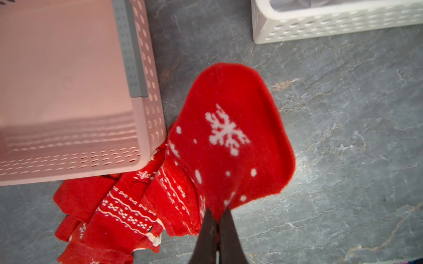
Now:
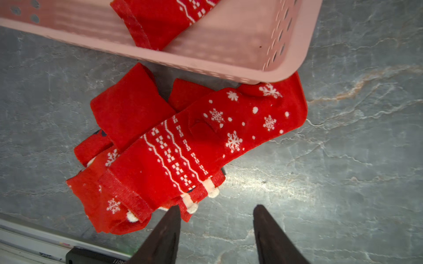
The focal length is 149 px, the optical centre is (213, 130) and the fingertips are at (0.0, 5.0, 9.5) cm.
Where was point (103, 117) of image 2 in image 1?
[65, 205]
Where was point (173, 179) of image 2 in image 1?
[133, 228]
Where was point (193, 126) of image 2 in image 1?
[131, 187]
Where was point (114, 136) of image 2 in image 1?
[78, 215]
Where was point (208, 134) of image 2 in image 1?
[145, 187]
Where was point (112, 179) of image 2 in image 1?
[85, 248]
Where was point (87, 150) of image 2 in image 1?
[65, 230]
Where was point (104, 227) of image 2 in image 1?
out of view
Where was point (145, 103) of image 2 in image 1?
[90, 185]
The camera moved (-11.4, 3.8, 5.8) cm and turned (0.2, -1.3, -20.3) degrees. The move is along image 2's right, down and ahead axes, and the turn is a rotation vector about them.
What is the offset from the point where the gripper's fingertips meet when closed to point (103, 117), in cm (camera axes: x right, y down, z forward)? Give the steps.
Same point in image 1: (65, 205)
Lens distortion: small
With the camera's turn undone = (65, 205) rotated by (-0.2, 1.3, 20.3) degrees = (55, 150)
Shift in x = 55 − 103 = -48 px
Pixels from centre = 55 − 213 = -158 px
Depth = (focal length × move right − pixels from centre × move ahead) ÷ shift = (149 × (-11.4) − (-158) × 5.8) ÷ (-48) = (-1698.6 − (-916.4)) ÷ (-48) = -782.2 ÷ (-48) = 16.3 cm
Right of the camera = (x − centre x) × depth ÷ focal length = (103 − 213) × 16.3 ÷ 149 = -12.0 cm
Down from the camera = (y − centre y) × depth ÷ focal length = (117 − 130) × 16.3 ÷ 149 = -1.4 cm
Offset = (right, down, depth) − fingertips = (-12.0, -1.4, 16.3) − (0.0, 5.0, 9.5) = (-12.0, -6.4, 6.8) cm
Would closing now pinch that exact spot? no
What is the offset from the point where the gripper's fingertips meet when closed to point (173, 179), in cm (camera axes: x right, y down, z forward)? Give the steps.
Same point in image 1: (133, 228)
Lens distortion: small
With the camera's turn undone = (133, 228) rotated by (-0.2, 1.3, 20.3) degrees = (108, 194)
Shift in x = 108 − 173 = -65 px
Pixels from centre = 108 − 213 = -105 px
Depth = (focal length × move right − pixels from centre × move ahead) ÷ shift = (149 × (-11.4) − (-105) × 5.8) ÷ (-65) = (-1698.6 − (-609)) ÷ (-65) = -1089.6 ÷ (-65) = 16.8 cm
Right of the camera ≈ -4.5 cm
Down from the camera ≈ 5.2 cm
Offset = (right, down, depth) − fingertips = (-4.5, 5.2, 16.8) − (0.0, 5.0, 9.5) = (-4.5, 0.2, 7.3) cm
Would closing now pinch that exact spot? no
